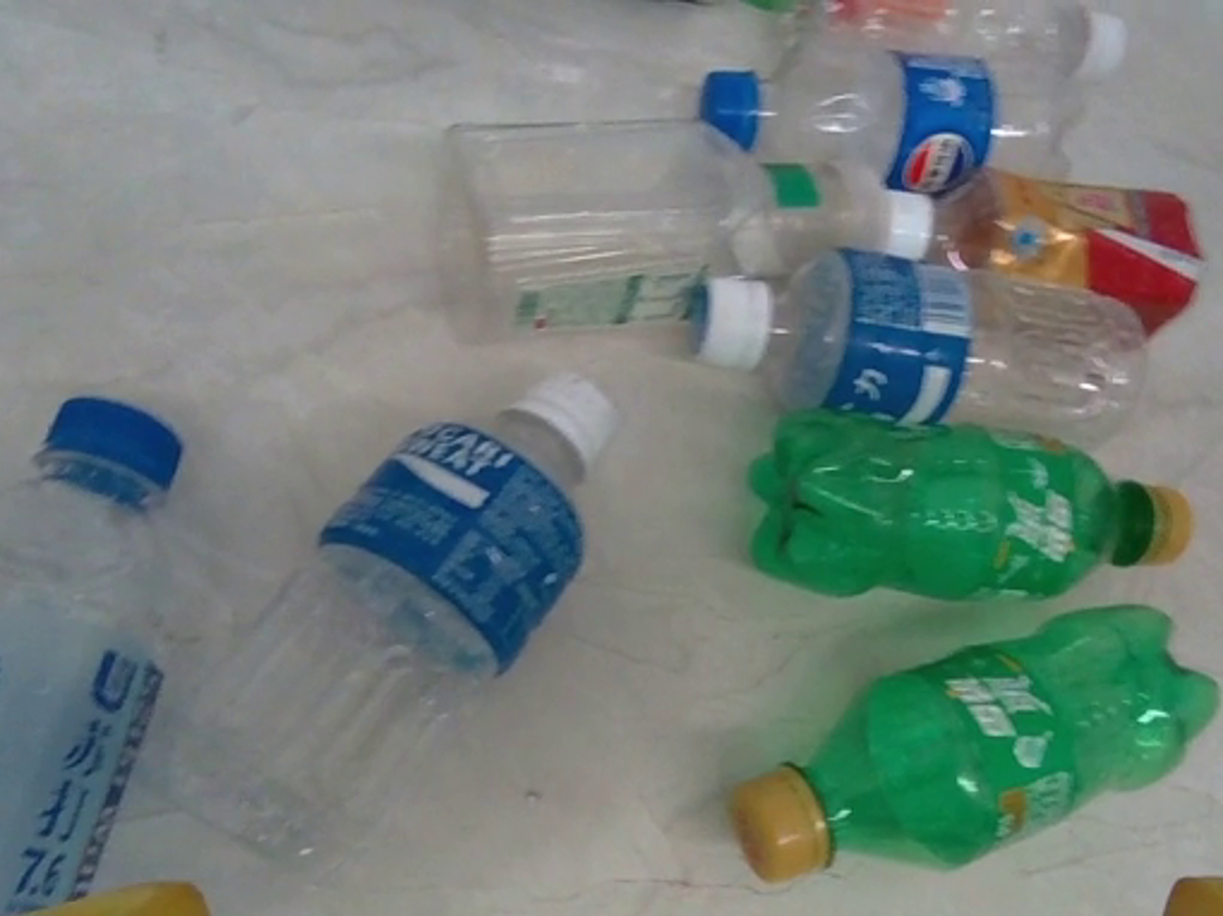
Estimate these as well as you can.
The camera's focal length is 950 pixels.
Before the grasp: does the white cap at column 734, row 324 fit within a 0.01 metres grip aperture?
no

I'm trying to tell which is farther from the camera, the white cap at column 734, row 324 or the blue-labelled bottle at column 44, row 677.
The white cap lies farther out.

Check whether the width of the green bottle at column 965, row 754 is under 0.1 metres.
yes

Give me the depth of the blue label at column 454, row 509. [meters]
Depth: 0.244 metres.

